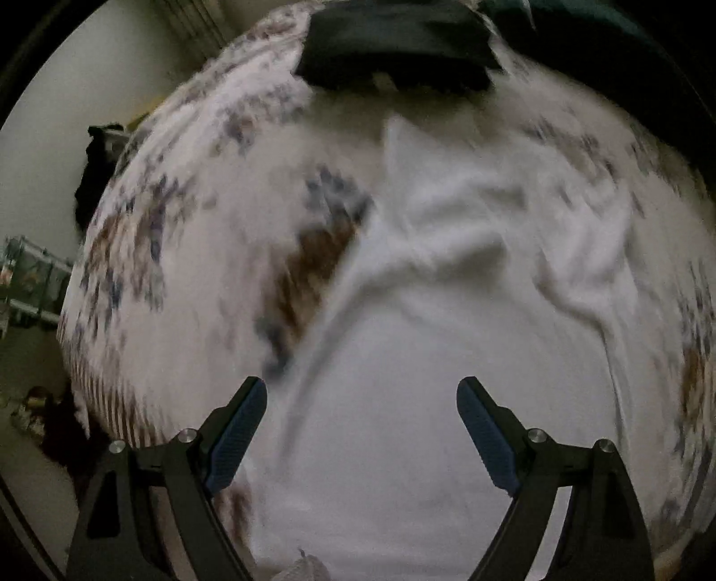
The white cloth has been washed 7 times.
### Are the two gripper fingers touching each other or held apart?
They are held apart, with a wide gap between them.

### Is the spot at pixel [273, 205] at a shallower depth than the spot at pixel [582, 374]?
nope

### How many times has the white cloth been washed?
7 times

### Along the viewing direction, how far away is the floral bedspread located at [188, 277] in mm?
I'd say 306mm.

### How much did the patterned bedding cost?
I can't tell its price from the photo.

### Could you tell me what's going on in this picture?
A two-fingered gripper is poised over a rumpled white garment or cloth lying on flower-patterned bedding, with a dark item beyond it.

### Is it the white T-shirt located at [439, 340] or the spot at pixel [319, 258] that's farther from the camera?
Farther: the spot at pixel [319, 258]

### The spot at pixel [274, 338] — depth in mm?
I'd estimate 284mm.

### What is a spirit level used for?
It is used to check whether a surface is perfectly horizontal or vertical.

